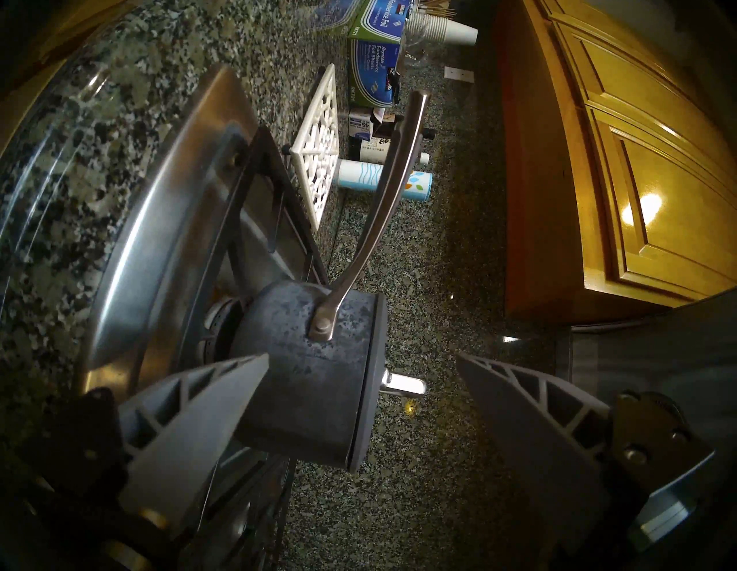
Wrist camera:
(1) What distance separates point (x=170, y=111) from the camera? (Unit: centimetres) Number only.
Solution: 13.0
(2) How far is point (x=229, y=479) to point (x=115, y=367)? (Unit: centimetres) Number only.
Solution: 18.5
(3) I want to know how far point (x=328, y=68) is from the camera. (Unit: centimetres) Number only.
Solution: 34.1
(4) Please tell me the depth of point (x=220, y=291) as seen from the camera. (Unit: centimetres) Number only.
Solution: 19.7
